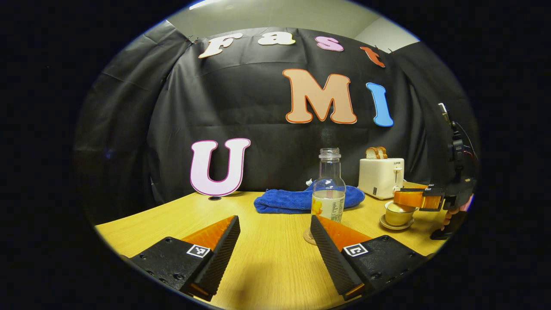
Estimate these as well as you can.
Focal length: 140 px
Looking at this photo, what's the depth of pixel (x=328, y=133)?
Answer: The depth is 56.2 centimetres.
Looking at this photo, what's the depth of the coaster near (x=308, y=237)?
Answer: The depth is 21.7 centimetres.
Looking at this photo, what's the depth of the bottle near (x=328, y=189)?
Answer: The depth is 20.6 centimetres.
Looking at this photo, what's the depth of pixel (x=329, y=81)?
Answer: The depth is 55.3 centimetres.
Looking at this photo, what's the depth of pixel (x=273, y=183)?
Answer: The depth is 57.0 centimetres.
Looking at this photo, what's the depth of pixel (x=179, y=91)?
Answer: The depth is 56.0 centimetres.
